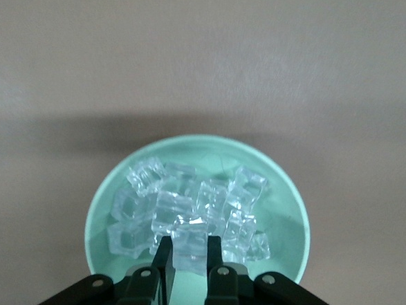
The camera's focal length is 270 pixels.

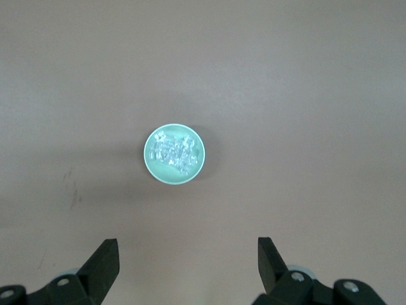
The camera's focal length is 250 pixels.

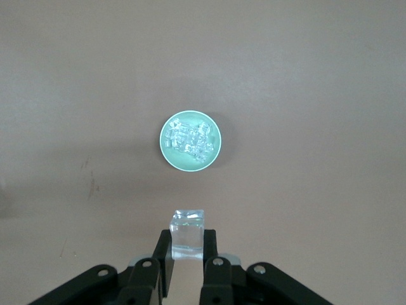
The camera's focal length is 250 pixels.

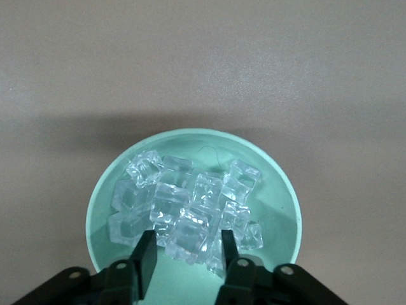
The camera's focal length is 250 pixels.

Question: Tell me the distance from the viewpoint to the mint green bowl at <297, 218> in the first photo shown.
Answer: 164 millimeters

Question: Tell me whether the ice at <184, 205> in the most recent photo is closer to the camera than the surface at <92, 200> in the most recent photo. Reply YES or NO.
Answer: NO

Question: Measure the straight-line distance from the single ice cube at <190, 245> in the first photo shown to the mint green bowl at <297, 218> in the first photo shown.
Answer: 73 millimeters

